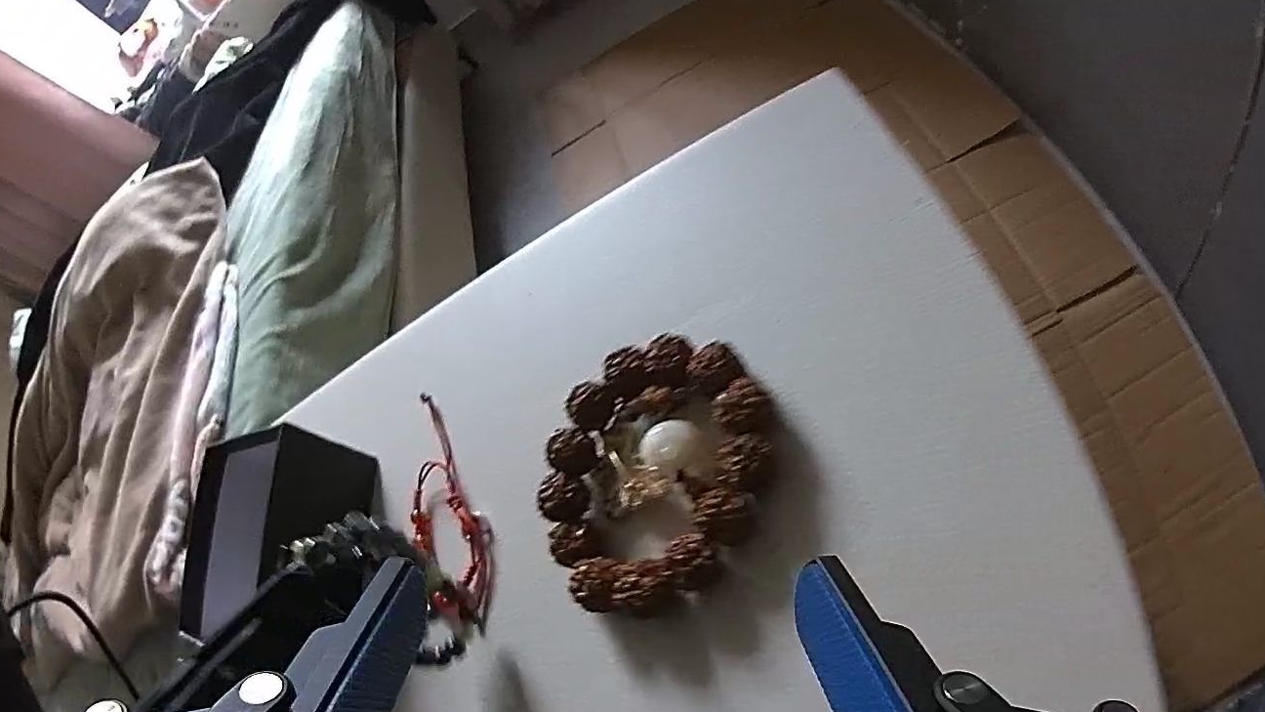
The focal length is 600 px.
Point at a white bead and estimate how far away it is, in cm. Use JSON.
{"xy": [672, 446], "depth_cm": 18.7}
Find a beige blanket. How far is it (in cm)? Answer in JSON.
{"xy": [91, 438], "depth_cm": 48.8}
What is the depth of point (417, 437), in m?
0.287
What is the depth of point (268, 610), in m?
0.145
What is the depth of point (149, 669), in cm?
40.1
